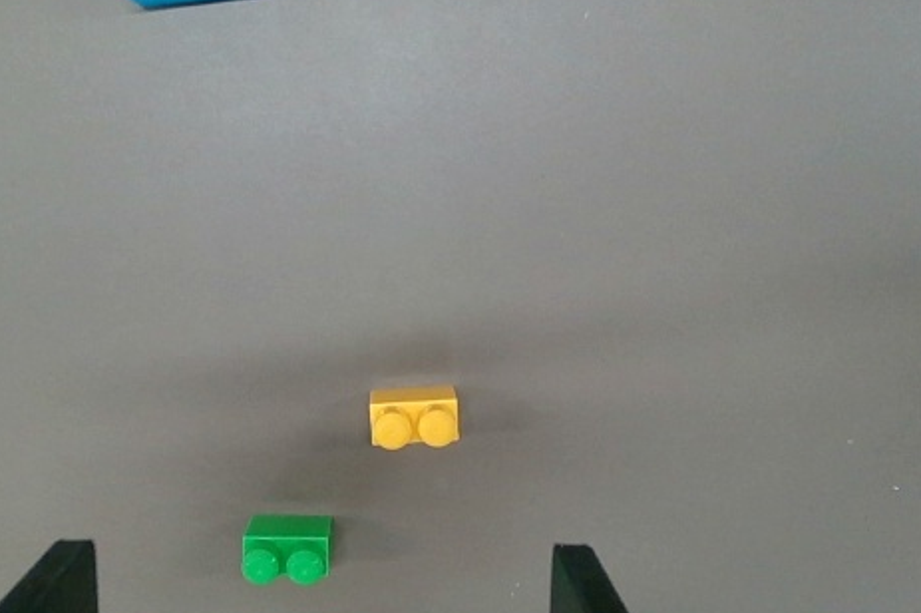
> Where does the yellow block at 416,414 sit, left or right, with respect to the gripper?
right
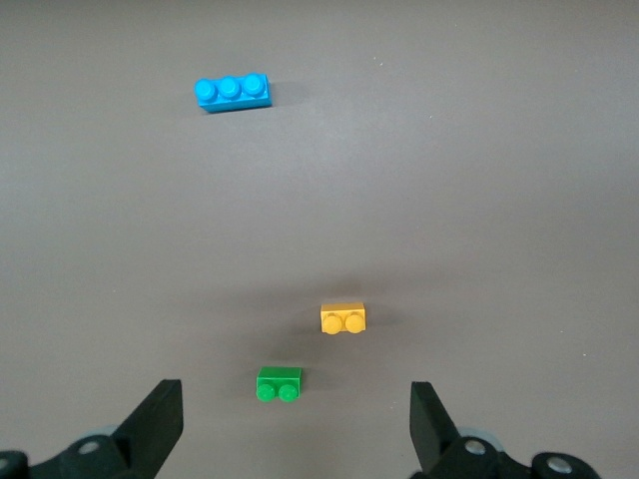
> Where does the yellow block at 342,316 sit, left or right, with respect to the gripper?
right
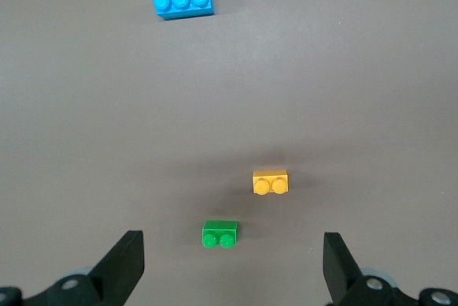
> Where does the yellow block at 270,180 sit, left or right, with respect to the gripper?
right
